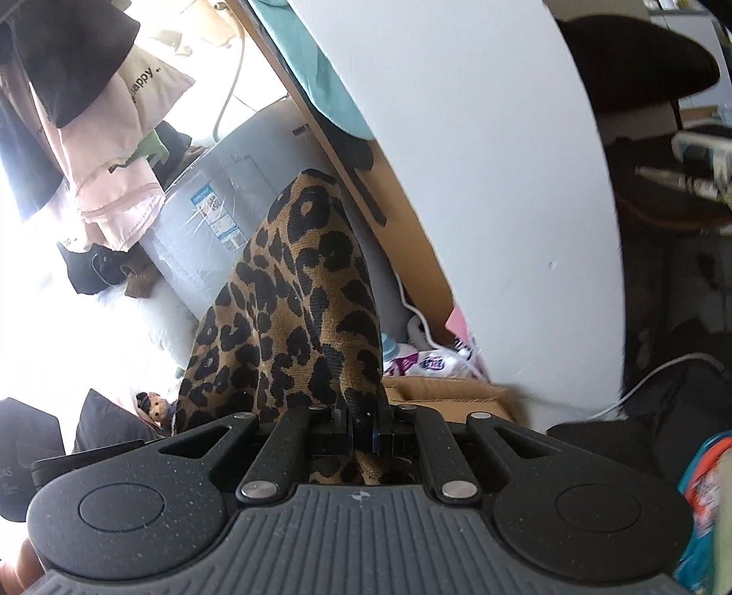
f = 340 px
The point at (155, 80) is how far from the camera? (Unit: meters) Tell me briefly. Answer: The depth of the point at (155, 80) is 0.467 metres.
Find the depth of the point at (416, 167). (Unit: meters) Answer in a sentence. Answer: By my estimate, the point at (416, 167) is 0.352 metres from the camera.
Tell me which of the point at (490, 247) and the point at (314, 298) sits nearer to the lens. Answer in a sentence. Answer: Out of the point at (490, 247) and the point at (314, 298), closest to the camera is the point at (314, 298).
